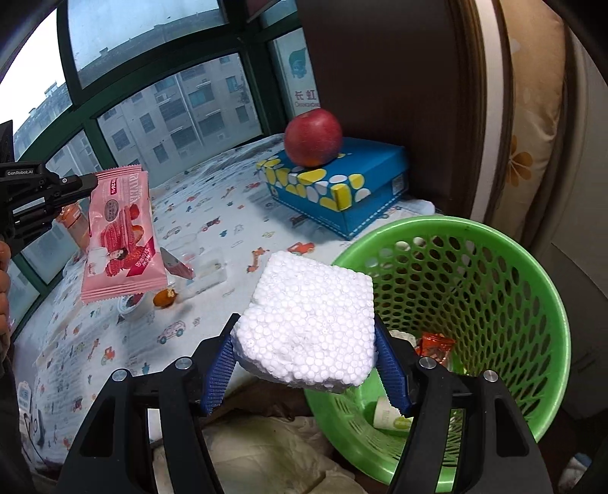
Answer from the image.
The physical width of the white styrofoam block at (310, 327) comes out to 2.5 inches.
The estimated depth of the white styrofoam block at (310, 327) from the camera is 4.1 inches.
